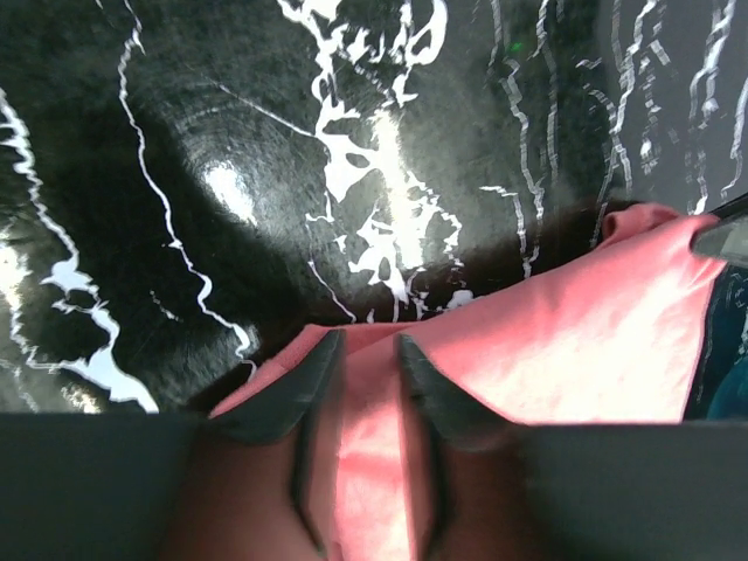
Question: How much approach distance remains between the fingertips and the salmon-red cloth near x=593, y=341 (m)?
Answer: About 0.030 metres

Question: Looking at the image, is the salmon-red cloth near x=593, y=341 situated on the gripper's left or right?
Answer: Right

